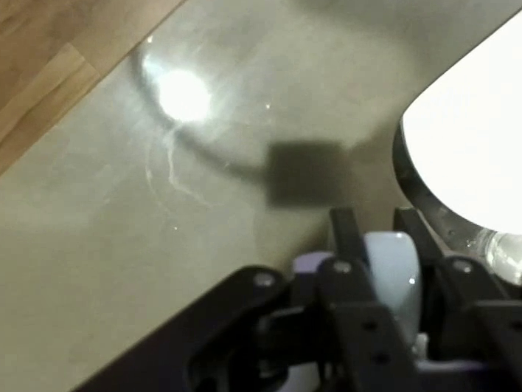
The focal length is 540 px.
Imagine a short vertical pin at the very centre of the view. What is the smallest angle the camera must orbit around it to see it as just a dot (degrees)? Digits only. 16
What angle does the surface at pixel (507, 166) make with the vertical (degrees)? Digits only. 64
